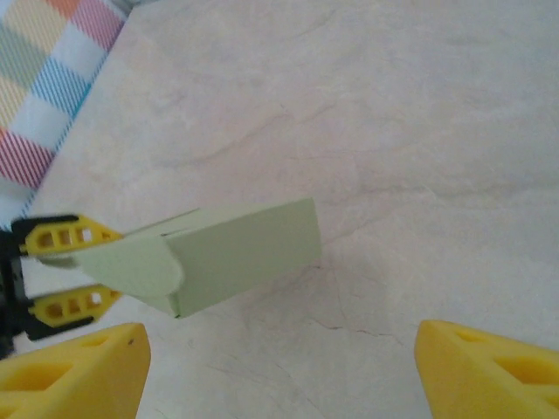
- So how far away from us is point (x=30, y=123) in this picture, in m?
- 0.685 metres
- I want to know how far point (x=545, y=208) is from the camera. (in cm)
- 23.7 centimetres
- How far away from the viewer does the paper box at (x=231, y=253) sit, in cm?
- 17.9 centimetres
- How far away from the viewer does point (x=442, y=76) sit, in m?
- 0.313 metres
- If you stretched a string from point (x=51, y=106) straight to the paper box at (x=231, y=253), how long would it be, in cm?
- 73.4 centimetres
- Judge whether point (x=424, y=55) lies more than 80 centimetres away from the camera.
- No
